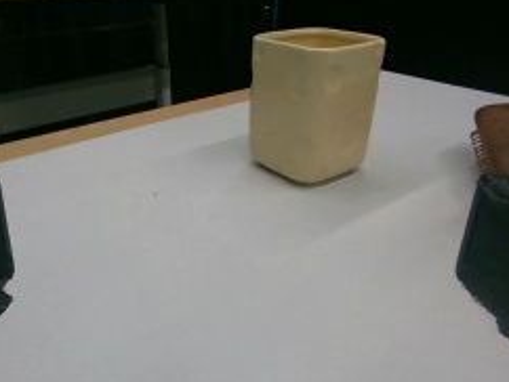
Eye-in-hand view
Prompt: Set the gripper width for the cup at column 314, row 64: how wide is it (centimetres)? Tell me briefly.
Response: The span of the cup at column 314, row 64 from edge to edge is 9.7 cm.

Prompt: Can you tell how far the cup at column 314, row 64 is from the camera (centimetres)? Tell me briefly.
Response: The cup at column 314, row 64 lies at roughly 32.2 cm from the camera.

